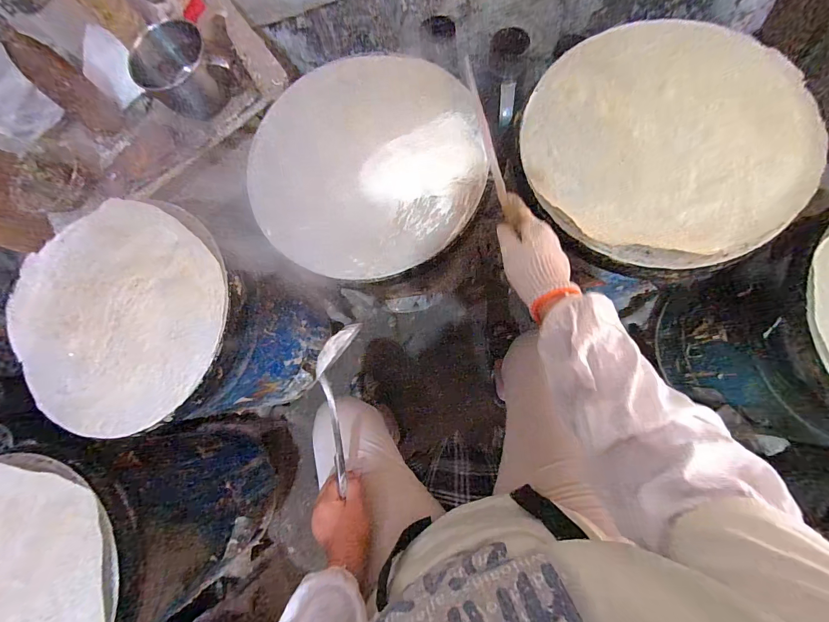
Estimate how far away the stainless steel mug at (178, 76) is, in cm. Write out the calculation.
Edge pixels: (143, 32), (221, 110)
Physical size: about 20.7 cm
Size in the image = sqrt((221 - 143)^2 + (110 - 32)^2) = 110 px
Focal length: about 360 px
Depth = focal length * physical size / size in the image = 360 * 20.7 / 110 = 67.7 cm
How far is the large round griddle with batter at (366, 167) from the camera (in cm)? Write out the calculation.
Edge pixels: (247, 167), (487, 167)
Physical size: about 37.7 cm
Size in the image = 487 - 247 = 240 px
Depth = focal length * physical size / size in the image = 360 * 37.7 / 240 = 56.6 cm
